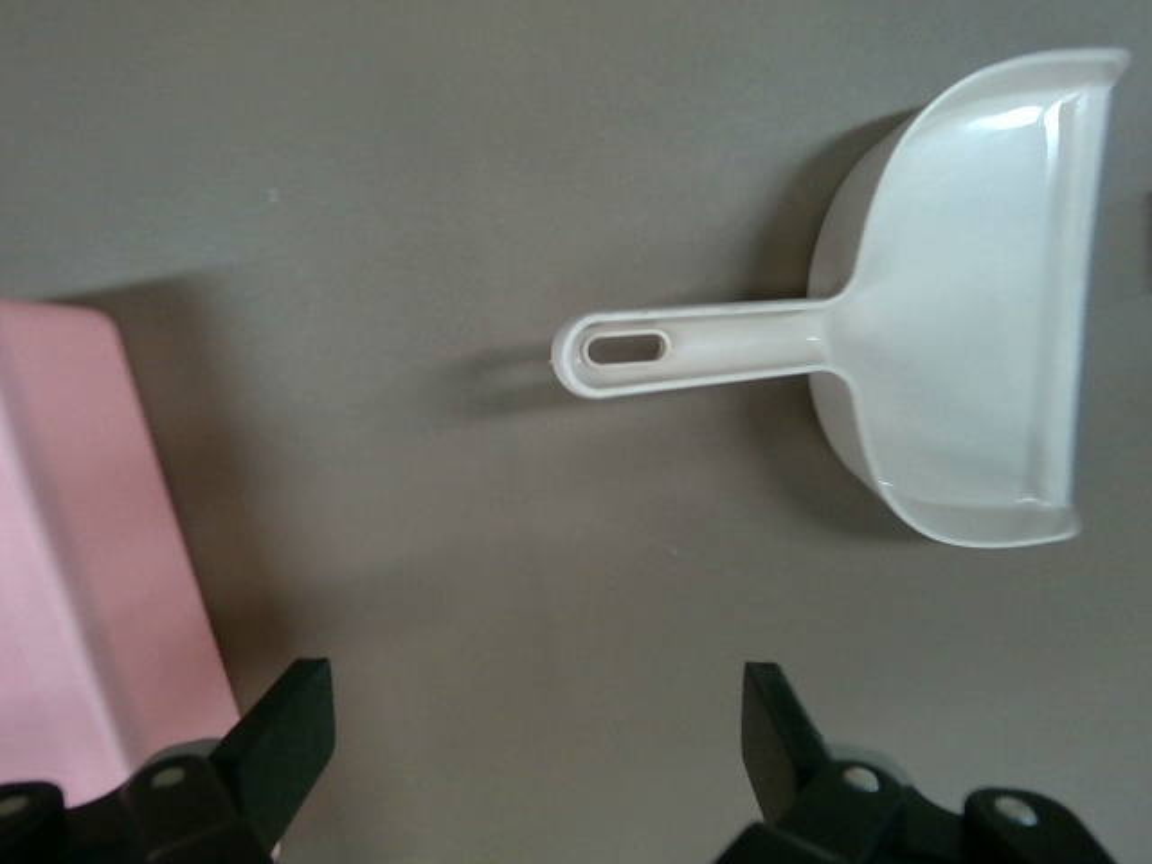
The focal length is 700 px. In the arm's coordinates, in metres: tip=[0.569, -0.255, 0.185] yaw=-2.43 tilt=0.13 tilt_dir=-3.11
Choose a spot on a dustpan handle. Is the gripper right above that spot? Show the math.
Dustpan handle: pixel (690, 346)
Spot straight below the gripper: (521, 500)
Offset right in the image ≈ 0.065 m
Offset up in the image ≈ 0.077 m
Image right, in the arm's axes = (cos(yaw), sin(yaw)) = (cos(-2.43), sin(-2.43)) = (-0.757, -0.653)
Image up, in the arm's axes = (-sin(yaw), cos(yaw)) = (0.653, -0.757)
Move = offset right * image right + offset up * image up = 0.065 * (-0.757, -0.653) + 0.077 * (0.653, -0.757) = (0.001, -0.101) m
New position = tip + move = (0.569, -0.255) + (0.001, -0.101) = (0.570, -0.356) m
Distance to move = sqrt(0.001^2 + (-0.101)^2) = 0.101 m
Lined up (within 0.02 m)? 0.101 >= 0.02, so no
